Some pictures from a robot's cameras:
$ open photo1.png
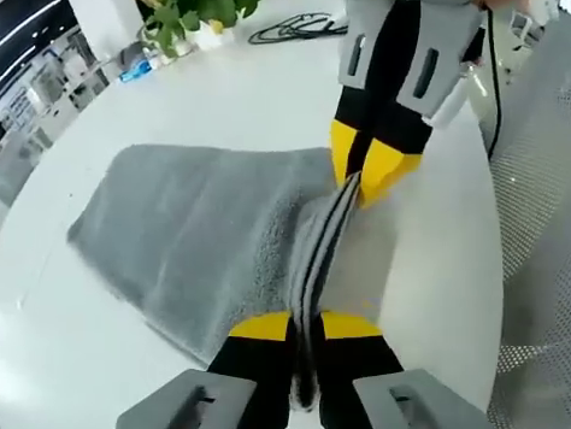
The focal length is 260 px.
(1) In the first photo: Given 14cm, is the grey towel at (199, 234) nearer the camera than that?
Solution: nope
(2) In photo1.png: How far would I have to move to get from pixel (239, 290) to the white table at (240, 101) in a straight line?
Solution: Straight line: 28cm.
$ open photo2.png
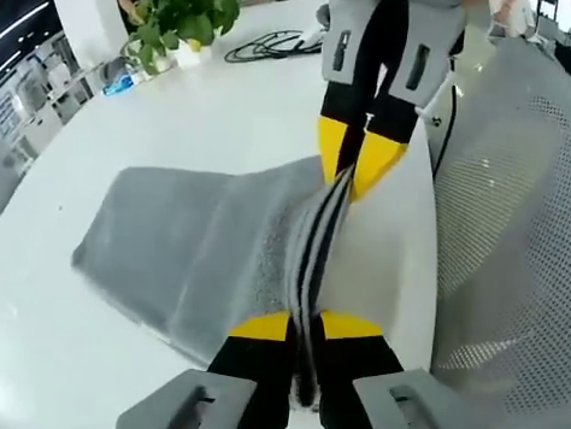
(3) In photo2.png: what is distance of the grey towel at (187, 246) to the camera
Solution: I'd estimate 25cm.
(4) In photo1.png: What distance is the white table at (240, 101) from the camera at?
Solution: Roughly 34cm.
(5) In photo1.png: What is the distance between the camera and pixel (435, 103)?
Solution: Its depth is about 10cm.
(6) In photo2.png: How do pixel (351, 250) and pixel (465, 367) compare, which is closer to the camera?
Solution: Pixel (465, 367) is nearer the lens.
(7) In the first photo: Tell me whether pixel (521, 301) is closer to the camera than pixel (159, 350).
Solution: yep
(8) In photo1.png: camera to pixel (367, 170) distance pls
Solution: Depth: 14cm.
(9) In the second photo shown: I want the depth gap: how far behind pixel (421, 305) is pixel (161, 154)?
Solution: Pixel (161, 154) is 19cm farther back.
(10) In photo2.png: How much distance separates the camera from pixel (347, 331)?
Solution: Looks like 9cm.
